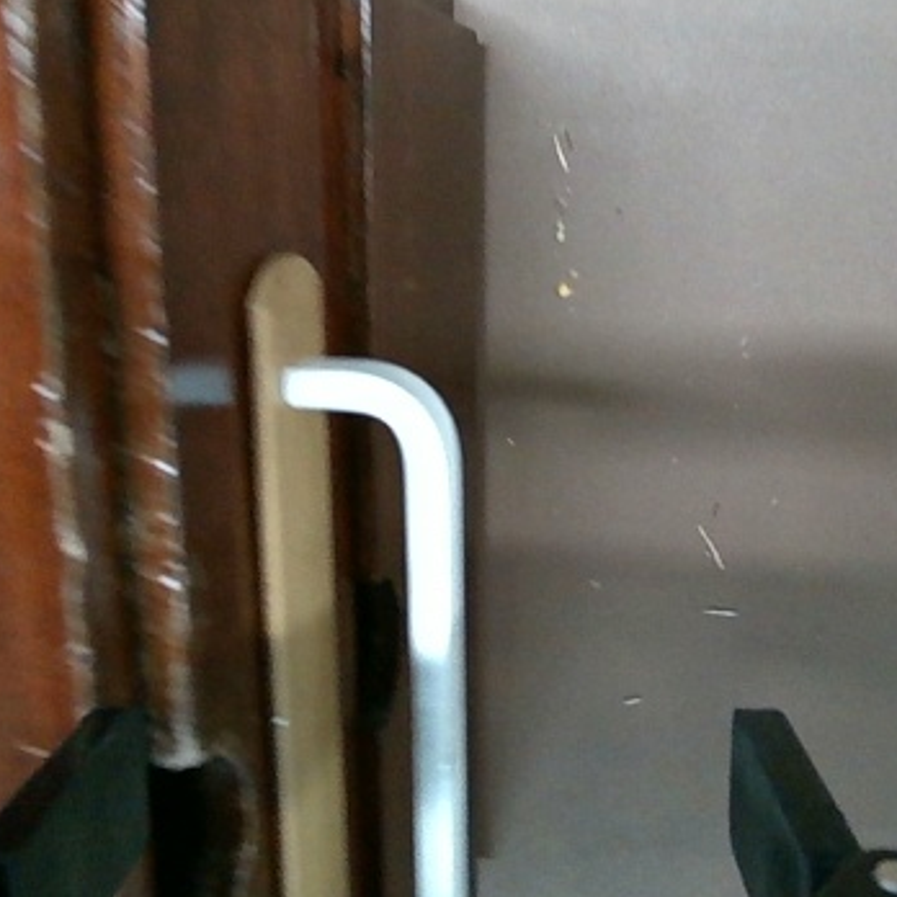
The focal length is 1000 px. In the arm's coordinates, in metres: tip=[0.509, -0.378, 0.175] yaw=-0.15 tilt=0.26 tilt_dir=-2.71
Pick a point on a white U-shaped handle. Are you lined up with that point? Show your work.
White U-shaped handle: pixel (431, 601)
Where the gripper would land: (590, 415)
Gap right in the picture ≈ -0.010 m
Gap up in the picture ≈ 0.009 m (as if seen from straight overhead; perspective puts the point's pixel below the landing spot)
Picture right, in the arm's axes = (cos(yaw), sin(yaw)) = (cos(-0.15), sin(-0.15)) = (0.989, -0.149)
Picture up, in the arm's axes = (-sin(yaw), cos(yaw)) = (0.149, 0.989)
Move = gap right × picture right + gap up × picture up = -0.010 × (0.989, -0.149) + 0.009 × (0.149, 0.989) = (-0.009, 0.010) m
Goal = tip + move = (0.509, -0.378) + (-0.009, 0.010) = (0.500, -0.368) m
Length of the move = √((-0.009)² + 0.010²) = 0.013 m
Lined up (within 0.02 m)? 0.013 < 0.02, so yes
